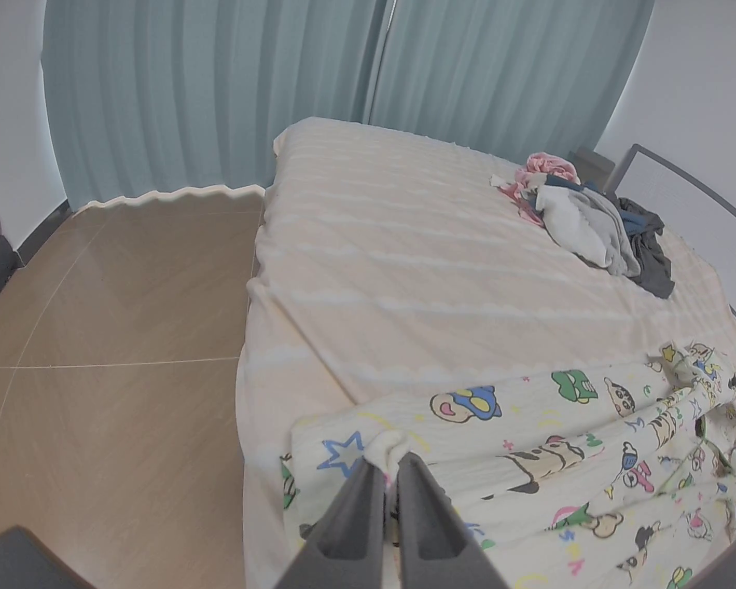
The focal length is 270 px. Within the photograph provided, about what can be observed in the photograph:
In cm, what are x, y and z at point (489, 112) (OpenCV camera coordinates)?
(65.8, -103.4, 125.9)

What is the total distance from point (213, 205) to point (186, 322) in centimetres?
76.8

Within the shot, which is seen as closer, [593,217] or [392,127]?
[593,217]

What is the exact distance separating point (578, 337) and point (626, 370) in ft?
0.224

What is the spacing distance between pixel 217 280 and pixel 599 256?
1044 mm

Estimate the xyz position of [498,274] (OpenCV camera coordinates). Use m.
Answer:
(0.167, -0.028, 0.324)

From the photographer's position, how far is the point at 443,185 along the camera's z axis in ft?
1.840

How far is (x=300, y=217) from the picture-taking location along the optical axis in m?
0.354

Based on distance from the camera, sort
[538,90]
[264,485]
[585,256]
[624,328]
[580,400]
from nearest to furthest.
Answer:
[264,485]
[580,400]
[624,328]
[585,256]
[538,90]

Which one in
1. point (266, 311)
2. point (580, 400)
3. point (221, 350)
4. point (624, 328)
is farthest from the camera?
point (221, 350)

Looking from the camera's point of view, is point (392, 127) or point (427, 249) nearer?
point (427, 249)

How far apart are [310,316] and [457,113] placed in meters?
1.519

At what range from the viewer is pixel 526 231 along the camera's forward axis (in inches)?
18.14

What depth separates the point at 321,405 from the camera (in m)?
0.168

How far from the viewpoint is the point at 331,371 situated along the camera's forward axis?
0.186 metres

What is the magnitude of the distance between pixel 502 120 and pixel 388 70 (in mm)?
726

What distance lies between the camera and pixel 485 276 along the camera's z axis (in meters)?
0.316

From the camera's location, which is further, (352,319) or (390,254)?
(390,254)

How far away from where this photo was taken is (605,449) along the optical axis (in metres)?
0.112

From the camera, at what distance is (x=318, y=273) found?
0.885 feet

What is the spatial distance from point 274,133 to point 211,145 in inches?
12.66

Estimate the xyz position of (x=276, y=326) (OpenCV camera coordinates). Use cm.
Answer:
(-7.8, 2.6, 22.2)

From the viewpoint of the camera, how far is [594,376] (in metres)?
0.190
